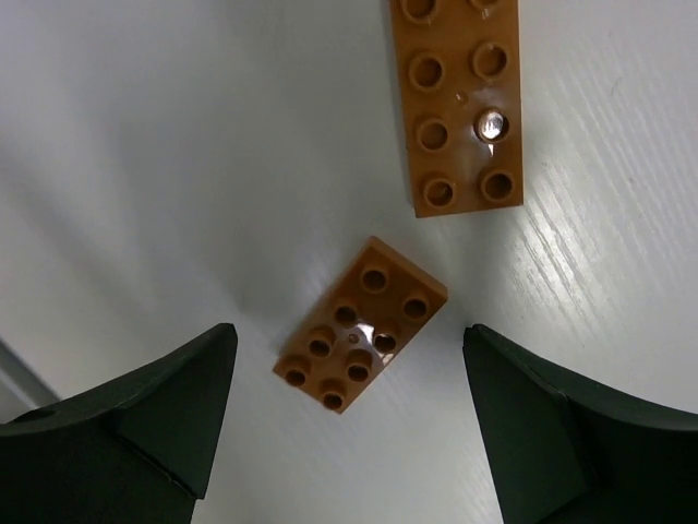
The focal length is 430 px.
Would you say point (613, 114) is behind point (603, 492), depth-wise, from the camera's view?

yes

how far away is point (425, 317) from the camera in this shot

Around 0.141 meters.

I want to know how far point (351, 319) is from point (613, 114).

Somewhere around 0.099 meters.

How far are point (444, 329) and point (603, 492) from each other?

About 0.088 meters.

